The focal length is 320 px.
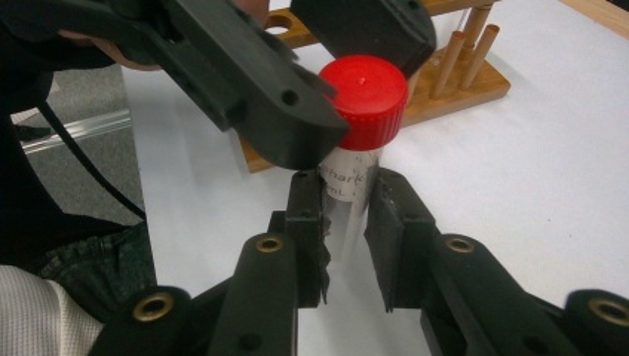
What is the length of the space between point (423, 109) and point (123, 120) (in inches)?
47.18

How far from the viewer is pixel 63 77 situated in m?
1.311

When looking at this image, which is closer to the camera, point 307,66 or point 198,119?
point 198,119

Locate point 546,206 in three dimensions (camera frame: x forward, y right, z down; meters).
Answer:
(0.229, 0.166, 0.021)

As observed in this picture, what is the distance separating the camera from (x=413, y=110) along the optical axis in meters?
0.264

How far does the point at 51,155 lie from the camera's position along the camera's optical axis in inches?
43.70

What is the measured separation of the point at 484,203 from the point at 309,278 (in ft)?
0.646

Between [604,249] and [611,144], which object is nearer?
[604,249]

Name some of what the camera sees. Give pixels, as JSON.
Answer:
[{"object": "red cap", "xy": [364, 92]}]

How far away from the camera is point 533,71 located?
0.315 metres

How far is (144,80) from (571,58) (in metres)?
0.429

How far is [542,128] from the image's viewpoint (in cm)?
27.3

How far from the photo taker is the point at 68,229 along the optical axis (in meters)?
0.321

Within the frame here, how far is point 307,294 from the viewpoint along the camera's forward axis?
7.9cm

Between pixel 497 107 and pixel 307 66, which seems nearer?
pixel 497 107

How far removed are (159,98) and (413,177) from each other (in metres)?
0.235

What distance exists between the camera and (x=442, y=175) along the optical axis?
0.245 m

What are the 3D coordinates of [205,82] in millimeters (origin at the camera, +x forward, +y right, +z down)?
(62, -21, -18)
